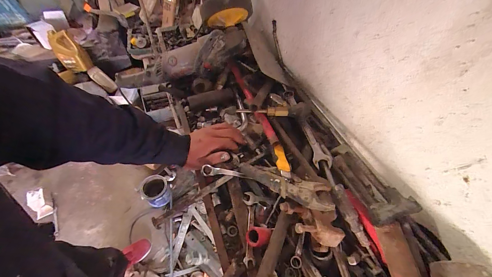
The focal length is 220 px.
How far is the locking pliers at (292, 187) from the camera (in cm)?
43.4
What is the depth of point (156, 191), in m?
1.339
